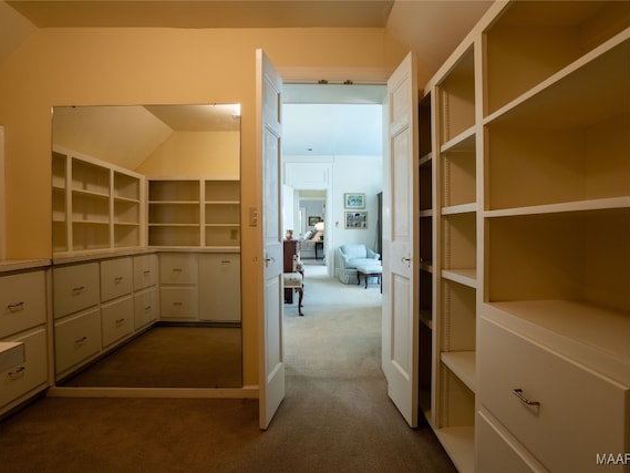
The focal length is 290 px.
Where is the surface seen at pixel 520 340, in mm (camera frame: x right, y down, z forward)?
(646, 326, 920)

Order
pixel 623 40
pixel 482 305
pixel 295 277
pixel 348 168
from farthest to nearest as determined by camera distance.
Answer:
pixel 348 168 > pixel 295 277 > pixel 482 305 > pixel 623 40

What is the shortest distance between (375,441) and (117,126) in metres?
2.63

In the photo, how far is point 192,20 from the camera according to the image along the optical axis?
1969 mm

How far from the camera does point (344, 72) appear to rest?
2044 mm

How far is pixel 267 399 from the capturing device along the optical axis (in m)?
1.67

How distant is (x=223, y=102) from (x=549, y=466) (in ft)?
7.77

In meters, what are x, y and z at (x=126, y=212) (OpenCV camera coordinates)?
(-1.43, -0.19, 2.21)

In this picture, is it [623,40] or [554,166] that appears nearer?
[623,40]

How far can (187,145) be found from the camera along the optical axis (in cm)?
212

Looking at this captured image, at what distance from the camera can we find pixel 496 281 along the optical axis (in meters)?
1.16

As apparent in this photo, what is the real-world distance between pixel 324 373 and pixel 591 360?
1.90 m

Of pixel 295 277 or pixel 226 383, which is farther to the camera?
pixel 295 277

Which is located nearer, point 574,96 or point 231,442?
point 574,96

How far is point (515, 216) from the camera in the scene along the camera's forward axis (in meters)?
1.11

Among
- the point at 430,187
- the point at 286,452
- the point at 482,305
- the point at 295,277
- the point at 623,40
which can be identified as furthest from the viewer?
the point at 295,277

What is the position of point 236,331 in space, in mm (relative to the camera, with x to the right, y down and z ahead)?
(-562, 680, 2081)

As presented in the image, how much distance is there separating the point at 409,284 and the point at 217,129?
1.65m

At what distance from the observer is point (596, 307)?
1.09 metres

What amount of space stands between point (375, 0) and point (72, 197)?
2.47 metres

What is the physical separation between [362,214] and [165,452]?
591cm

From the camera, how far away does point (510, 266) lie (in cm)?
117

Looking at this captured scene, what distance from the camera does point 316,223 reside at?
42.5ft
